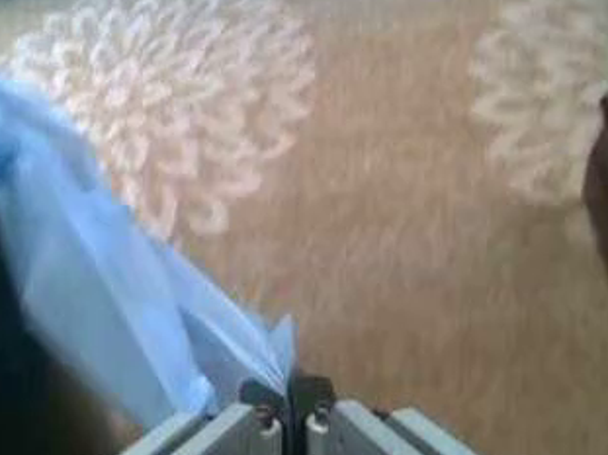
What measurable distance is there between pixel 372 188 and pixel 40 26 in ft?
1.66

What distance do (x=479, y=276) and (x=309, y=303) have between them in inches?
5.10

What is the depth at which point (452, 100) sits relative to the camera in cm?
61.6

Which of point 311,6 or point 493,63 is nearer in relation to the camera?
point 493,63

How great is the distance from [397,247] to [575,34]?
0.28m

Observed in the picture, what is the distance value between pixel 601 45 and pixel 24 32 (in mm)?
679

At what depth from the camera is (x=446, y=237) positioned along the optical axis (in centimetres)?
52.4

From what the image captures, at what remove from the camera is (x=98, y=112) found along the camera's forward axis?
0.68 m

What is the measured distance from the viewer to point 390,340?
473mm

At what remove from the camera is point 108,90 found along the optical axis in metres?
0.70

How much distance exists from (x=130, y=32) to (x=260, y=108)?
229 millimetres

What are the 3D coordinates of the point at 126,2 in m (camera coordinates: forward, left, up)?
(0.804, 0.234, 0.221)

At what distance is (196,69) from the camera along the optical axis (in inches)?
27.45

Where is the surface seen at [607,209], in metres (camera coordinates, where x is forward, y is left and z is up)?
(0.478, -0.215, 0.010)

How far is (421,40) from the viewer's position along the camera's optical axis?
67.7 cm

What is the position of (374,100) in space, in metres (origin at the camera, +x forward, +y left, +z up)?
(0.630, -0.067, 0.094)

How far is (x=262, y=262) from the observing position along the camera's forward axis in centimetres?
52.8

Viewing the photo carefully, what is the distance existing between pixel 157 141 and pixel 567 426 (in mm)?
411

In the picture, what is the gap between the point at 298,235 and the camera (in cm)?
54.1
